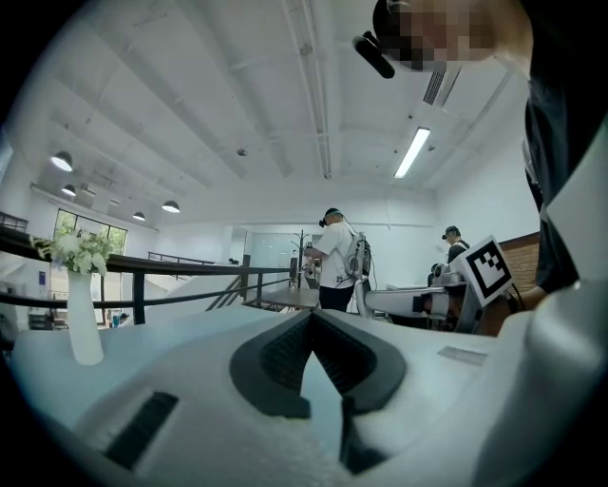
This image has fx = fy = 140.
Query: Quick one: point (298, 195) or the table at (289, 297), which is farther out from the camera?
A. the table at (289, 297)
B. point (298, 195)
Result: B. point (298, 195)
